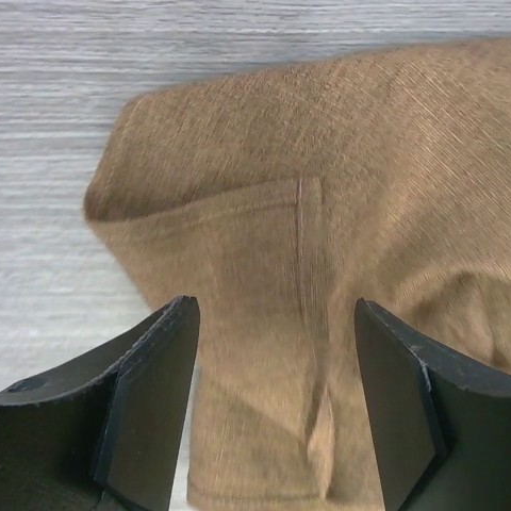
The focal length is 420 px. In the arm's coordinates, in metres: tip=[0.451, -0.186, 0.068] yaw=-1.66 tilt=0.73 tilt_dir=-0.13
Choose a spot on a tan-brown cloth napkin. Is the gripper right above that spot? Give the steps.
Tan-brown cloth napkin: pixel (437, 181)
Spot straight below the gripper: (272, 281)
Gap right in the image ≈ 0.076 m
Gap up in the image ≈ 0.047 m
Image right, in the arm's axes = (cos(yaw), sin(yaw)) = (cos(-1.66), sin(-1.66)) = (-0.089, -0.996)
Image up, in the arm's axes = (-sin(yaw), cos(yaw)) = (0.996, -0.089)
Move = gap right · image right + gap up · image up = 0.076 · (-0.089, -0.996) + 0.047 · (0.996, -0.089) = (0.040, -0.080) m
Goal = tip + move = (0.451, -0.186) + (0.040, -0.080) = (0.491, -0.266) m
Distance to move = √(0.040² + (-0.080)²) = 0.089 m
Lined up (within 0.02 m)? 0.089 ≥ 0.02, so no
